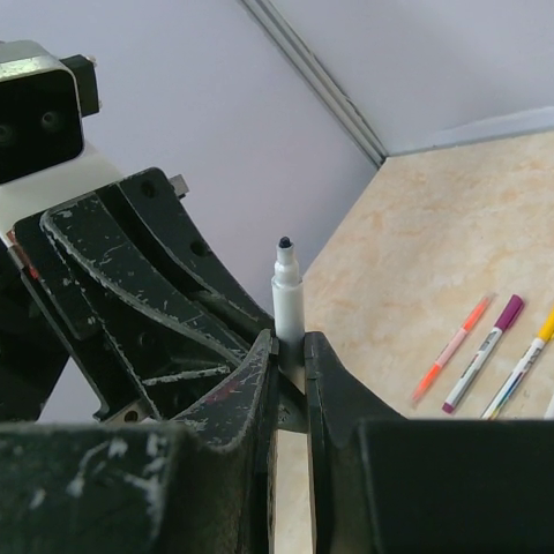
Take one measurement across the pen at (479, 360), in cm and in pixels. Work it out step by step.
Physical span ≈ 13.9 cm
Opposite edges: (447, 412), (520, 297)
Apparent span = √((520 − 447)² + (412 − 297)²) = 136 px
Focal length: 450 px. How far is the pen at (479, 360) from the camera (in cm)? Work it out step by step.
Distance = focal length × physical span ÷ apparent span = 450 × 13.9 ÷ 136 = 46.0 cm
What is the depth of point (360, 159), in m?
0.938
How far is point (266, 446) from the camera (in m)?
0.084
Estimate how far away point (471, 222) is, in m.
0.601
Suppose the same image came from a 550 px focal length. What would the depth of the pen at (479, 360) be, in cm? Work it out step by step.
Distance = focal length × physical span ÷ apparent span = 550 × 13.9 ÷ 136 = 56.2 cm
